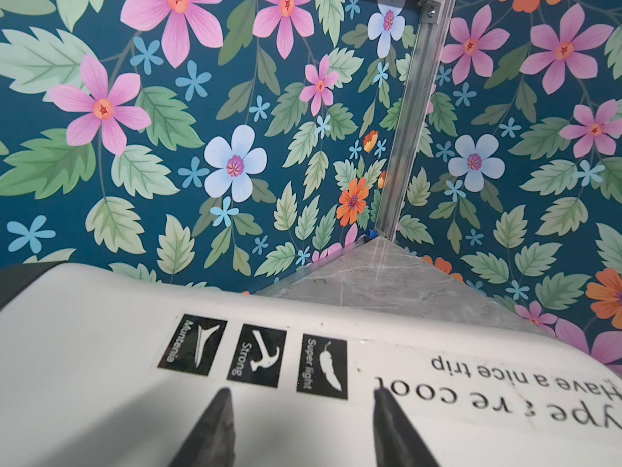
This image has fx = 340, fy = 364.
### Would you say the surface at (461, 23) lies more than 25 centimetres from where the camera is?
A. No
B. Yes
B.

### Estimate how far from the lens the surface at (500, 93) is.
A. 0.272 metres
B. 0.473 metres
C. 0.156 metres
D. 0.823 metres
B.

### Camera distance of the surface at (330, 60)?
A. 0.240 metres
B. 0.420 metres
B.

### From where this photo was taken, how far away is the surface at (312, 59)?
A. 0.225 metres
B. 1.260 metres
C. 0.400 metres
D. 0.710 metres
C.

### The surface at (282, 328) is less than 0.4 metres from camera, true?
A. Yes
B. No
A.

